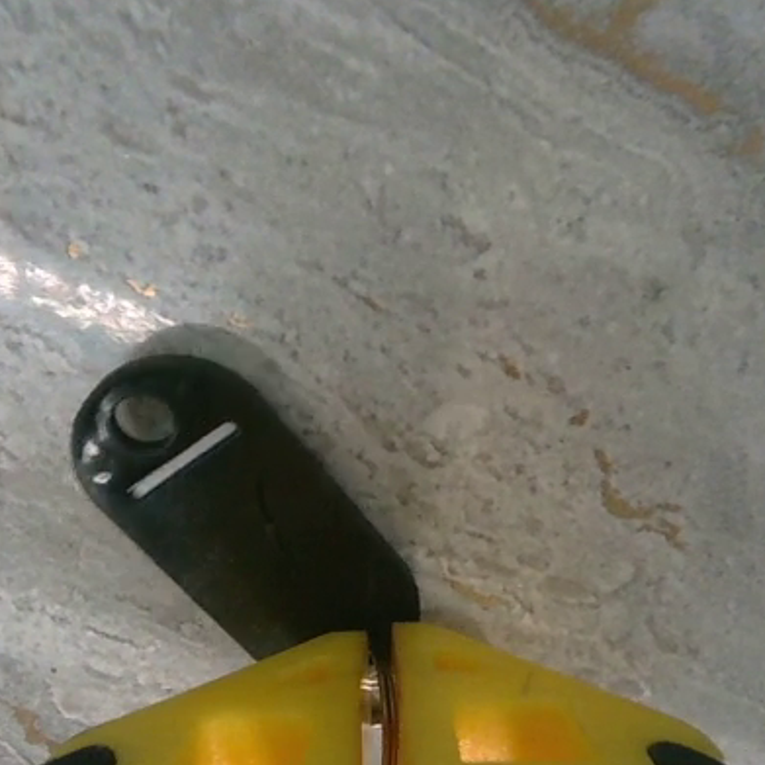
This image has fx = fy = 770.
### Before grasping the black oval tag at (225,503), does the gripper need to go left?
yes

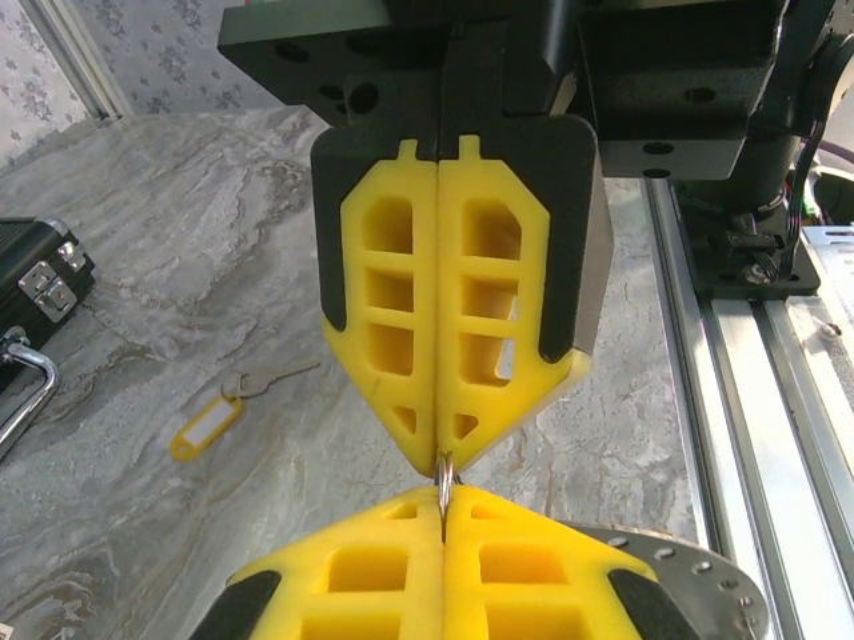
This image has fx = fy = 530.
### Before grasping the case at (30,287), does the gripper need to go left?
yes

